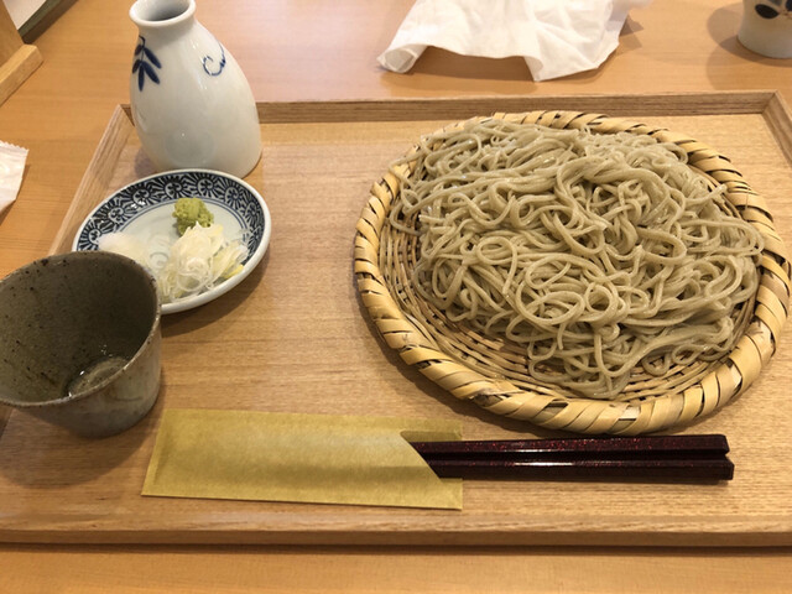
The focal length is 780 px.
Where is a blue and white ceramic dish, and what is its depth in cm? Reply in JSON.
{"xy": [159, 219], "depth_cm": 41.6}
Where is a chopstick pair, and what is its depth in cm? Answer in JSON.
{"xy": [584, 459], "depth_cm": 32.1}
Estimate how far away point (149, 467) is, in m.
0.330
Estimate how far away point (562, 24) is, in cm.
54.2
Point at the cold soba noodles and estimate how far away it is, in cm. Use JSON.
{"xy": [578, 249], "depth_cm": 36.9}
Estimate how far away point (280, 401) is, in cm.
35.2
